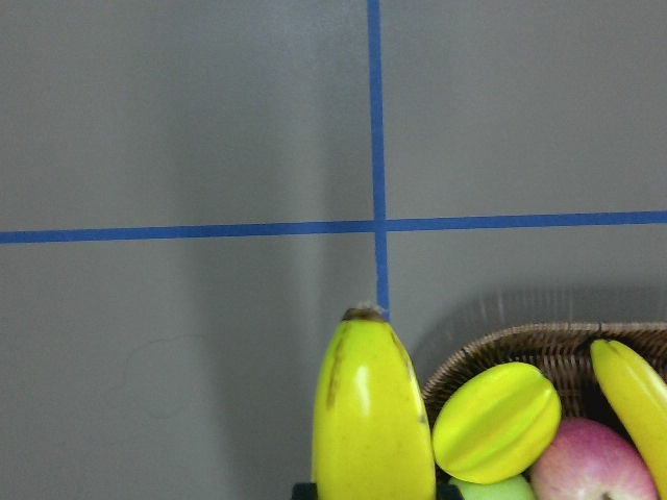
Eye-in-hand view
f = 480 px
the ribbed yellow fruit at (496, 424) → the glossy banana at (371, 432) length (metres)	0.24
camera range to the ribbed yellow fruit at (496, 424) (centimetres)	34
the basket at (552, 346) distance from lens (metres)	0.38
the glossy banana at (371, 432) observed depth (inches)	5
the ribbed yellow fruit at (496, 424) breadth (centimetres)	10
